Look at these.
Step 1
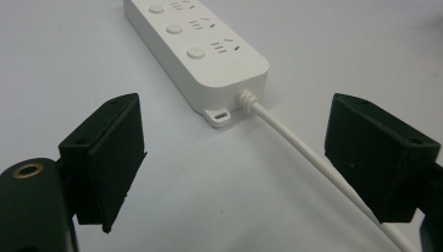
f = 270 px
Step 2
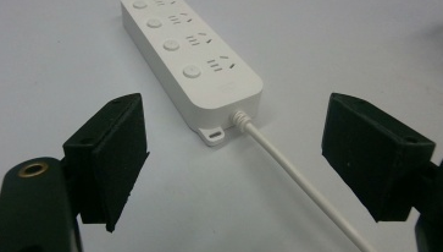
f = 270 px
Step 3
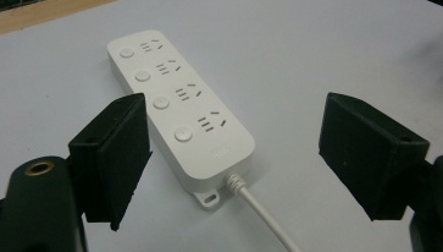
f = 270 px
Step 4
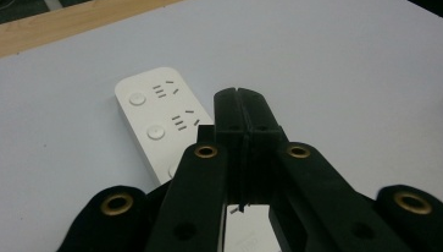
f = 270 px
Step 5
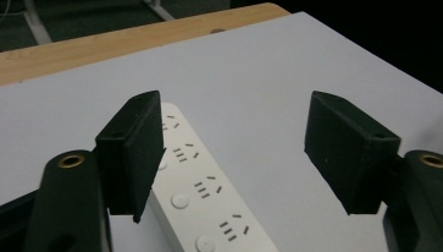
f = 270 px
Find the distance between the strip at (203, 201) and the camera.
23.1 cm.
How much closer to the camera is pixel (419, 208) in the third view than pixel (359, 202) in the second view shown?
12.5 cm.
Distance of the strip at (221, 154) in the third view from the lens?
21.7 cm.
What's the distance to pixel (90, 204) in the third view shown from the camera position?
7.6 cm.
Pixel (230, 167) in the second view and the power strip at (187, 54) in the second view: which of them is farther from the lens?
The power strip at (187, 54) in the second view.
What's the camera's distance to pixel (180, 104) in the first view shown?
22.4 cm.
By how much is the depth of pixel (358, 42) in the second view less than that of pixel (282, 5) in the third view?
9.3 cm.
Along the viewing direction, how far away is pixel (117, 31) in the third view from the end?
36.0 cm.
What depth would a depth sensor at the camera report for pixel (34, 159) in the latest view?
25.7 cm.
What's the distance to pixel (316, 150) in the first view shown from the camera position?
20.6 cm.
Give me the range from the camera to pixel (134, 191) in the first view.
16.9 cm.
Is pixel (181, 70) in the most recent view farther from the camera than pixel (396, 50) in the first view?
Yes.
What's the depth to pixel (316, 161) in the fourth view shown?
7.3 cm.
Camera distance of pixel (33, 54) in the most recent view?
38.1 cm.
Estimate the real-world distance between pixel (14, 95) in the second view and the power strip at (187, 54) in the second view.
15.7 cm.
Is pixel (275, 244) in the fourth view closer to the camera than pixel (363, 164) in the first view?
No.
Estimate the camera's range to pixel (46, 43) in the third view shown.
33.3 cm.
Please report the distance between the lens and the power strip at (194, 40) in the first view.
23.1 cm.
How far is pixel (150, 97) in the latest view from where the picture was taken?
10.3 cm.
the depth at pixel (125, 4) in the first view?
29.3 cm.
